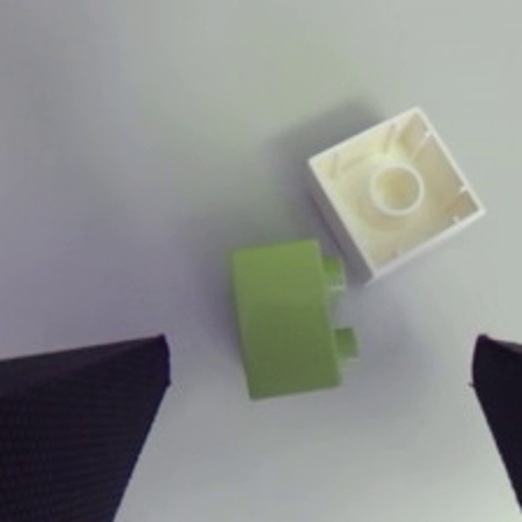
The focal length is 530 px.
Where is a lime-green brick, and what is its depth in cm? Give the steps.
Position in the image: (285, 276)
Opposite edges: (283, 245), (305, 390)
Apparent size = √((305 − 283)² + (390 − 245)²) = 147 px
True size ≈ 3.0 cm
Depth = focal length × true size / apparent size = 530 × 3.0 / 147 = 10.8 cm
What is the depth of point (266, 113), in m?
0.152
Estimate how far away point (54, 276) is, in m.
0.136
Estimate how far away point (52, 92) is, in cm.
15.1
